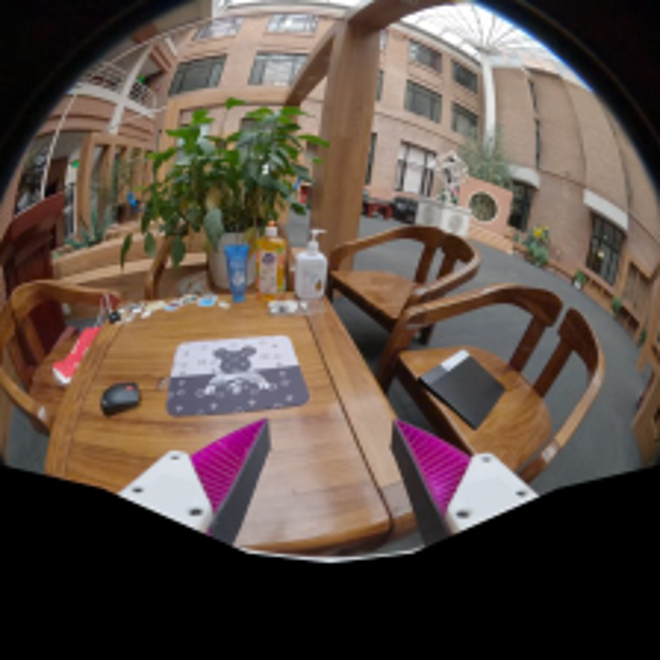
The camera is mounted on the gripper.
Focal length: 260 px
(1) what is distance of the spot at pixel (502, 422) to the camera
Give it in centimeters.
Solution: The spot at pixel (502, 422) sits about 61.3 cm away.
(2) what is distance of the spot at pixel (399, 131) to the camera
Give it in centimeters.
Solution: The spot at pixel (399, 131) sits about 530.0 cm away.
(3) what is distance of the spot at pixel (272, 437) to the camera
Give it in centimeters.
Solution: The spot at pixel (272, 437) sits about 35.5 cm away.
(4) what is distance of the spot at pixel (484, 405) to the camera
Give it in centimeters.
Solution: The spot at pixel (484, 405) sits about 66.2 cm away.
